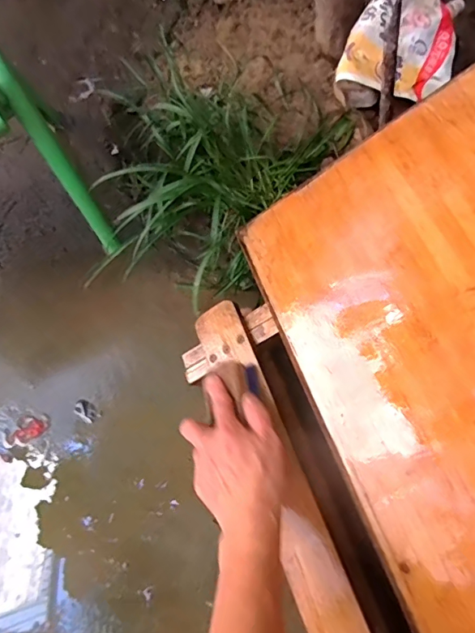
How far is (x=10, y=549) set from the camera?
21.27 inches

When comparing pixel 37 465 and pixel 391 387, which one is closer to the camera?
pixel 391 387

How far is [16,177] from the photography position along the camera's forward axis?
2.466 ft

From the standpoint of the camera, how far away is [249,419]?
17.55 inches

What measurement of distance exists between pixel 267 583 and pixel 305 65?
702mm

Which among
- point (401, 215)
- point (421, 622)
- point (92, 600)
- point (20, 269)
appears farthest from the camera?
point (20, 269)

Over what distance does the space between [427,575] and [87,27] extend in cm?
100.1

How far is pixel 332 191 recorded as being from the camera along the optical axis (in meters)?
0.499

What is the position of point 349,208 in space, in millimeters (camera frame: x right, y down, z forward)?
(120, -115, 488)

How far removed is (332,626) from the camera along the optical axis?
417 millimetres

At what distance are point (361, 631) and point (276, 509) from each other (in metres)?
0.144

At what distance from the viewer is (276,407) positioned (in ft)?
1.610

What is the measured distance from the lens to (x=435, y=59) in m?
0.639

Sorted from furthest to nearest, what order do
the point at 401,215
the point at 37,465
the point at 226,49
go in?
the point at 226,49
the point at 37,465
the point at 401,215

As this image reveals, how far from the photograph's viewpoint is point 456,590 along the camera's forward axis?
0.369 m

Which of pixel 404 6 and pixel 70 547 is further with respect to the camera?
pixel 404 6

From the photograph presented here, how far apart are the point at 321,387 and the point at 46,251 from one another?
46.5 centimetres

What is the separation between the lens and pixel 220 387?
0.478 m

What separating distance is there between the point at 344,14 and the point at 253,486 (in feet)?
2.117

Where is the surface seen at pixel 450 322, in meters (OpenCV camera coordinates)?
(0.196, 0.005, 0.418)

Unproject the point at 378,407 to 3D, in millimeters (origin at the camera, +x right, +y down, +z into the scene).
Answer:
(133, 86, 432)

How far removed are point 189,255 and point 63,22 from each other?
1.916 feet

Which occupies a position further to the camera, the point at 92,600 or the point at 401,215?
the point at 92,600
